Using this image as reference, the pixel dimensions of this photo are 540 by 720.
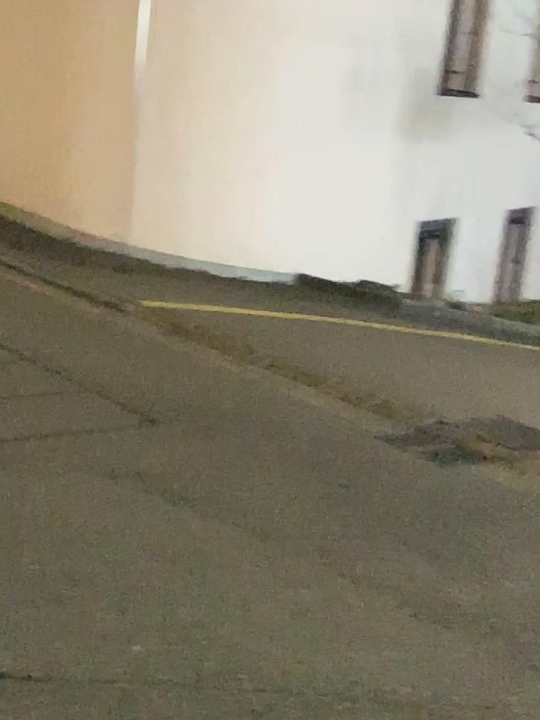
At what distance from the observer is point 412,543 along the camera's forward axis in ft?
15.1

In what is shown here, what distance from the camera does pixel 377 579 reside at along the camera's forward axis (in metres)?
4.23

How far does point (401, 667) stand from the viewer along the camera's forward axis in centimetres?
362

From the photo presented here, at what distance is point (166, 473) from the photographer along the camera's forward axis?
493cm
